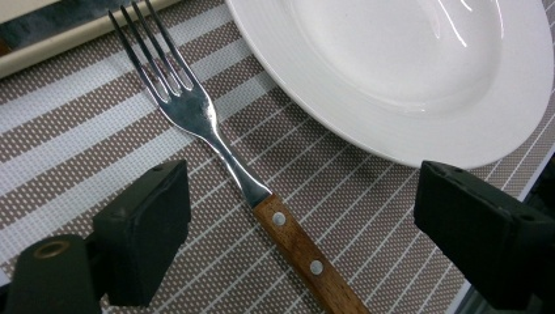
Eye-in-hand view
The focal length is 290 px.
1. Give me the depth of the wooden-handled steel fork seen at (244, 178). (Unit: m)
0.14
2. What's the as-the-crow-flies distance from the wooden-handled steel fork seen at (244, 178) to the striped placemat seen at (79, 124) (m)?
0.08
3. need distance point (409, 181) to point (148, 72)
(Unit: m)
0.15
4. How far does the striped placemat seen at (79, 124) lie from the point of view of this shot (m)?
0.12
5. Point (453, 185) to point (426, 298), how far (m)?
0.11
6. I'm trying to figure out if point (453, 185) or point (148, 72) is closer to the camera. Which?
point (453, 185)
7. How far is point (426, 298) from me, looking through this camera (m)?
0.15
